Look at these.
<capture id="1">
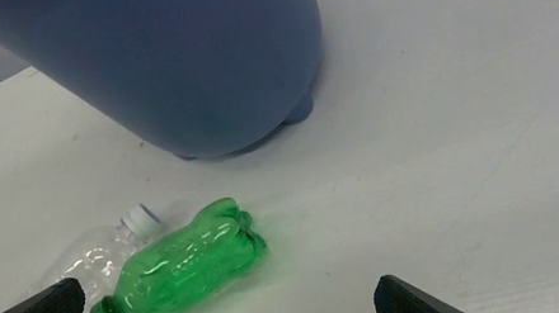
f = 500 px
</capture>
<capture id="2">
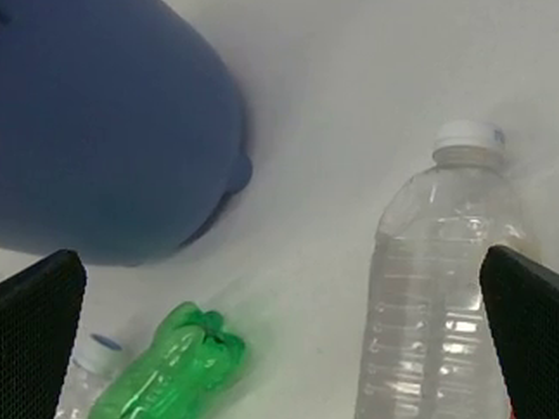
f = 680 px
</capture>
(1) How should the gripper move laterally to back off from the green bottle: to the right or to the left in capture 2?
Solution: right
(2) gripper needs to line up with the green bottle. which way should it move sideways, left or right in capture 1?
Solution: left
